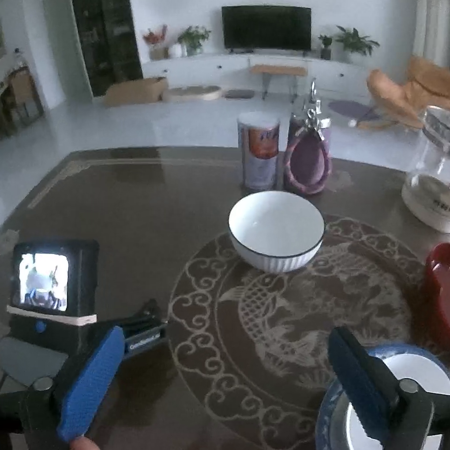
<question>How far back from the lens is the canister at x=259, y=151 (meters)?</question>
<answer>Its depth is about 0.386 meters.</answer>
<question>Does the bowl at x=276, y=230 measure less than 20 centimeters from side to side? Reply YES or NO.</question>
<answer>YES</answer>
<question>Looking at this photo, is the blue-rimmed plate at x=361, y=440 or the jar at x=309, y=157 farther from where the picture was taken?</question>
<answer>The jar is further.</answer>
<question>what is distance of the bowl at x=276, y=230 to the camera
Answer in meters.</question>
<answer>It's 0.349 meters away.</answer>
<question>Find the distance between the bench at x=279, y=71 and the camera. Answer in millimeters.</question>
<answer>It's about 2042 millimeters away.</answer>
